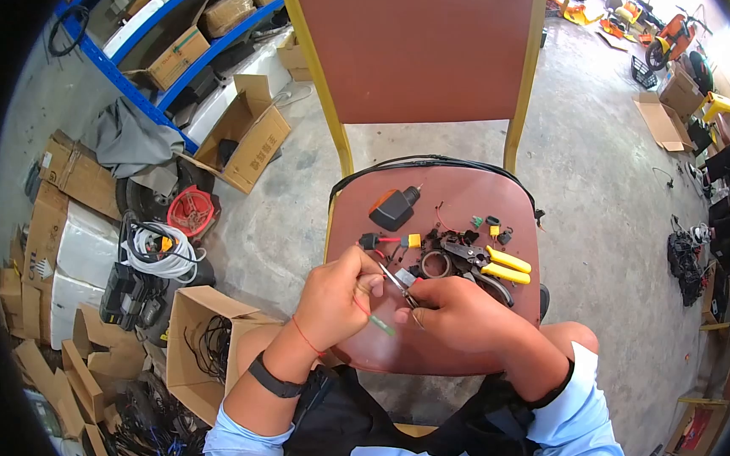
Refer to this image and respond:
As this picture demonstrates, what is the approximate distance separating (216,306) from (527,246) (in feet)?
2.671

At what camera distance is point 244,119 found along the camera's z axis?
47.09 inches

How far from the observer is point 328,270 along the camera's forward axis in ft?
0.848

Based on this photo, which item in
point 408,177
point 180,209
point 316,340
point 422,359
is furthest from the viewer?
point 180,209

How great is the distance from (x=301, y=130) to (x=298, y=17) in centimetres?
91.3

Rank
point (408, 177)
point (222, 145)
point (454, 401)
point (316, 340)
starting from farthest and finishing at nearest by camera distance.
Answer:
1. point (222, 145)
2. point (454, 401)
3. point (408, 177)
4. point (316, 340)

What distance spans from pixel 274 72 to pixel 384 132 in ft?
2.622

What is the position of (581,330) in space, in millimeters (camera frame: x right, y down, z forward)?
(326, 160, 271)

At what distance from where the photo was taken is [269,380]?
0.836ft

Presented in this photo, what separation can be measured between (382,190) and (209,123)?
1.085 meters

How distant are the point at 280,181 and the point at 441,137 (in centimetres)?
72.1

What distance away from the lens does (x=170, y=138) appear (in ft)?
2.813

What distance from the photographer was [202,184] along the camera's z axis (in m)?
1.131

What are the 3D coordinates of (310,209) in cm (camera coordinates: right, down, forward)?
(-21.6, -7.3, 102.3)

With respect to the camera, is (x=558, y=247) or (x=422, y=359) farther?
(x=558, y=247)

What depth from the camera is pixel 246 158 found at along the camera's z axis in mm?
1025

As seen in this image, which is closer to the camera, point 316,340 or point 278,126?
point 316,340

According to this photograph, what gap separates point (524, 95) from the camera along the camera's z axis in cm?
35.5

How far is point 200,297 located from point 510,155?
3.091 ft

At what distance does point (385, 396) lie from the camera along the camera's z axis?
0.742 m

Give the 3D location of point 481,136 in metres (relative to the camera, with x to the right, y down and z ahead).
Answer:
(0.489, -0.391, 0.974)

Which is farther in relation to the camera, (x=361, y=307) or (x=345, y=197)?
(x=345, y=197)

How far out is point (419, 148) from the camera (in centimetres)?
101.3
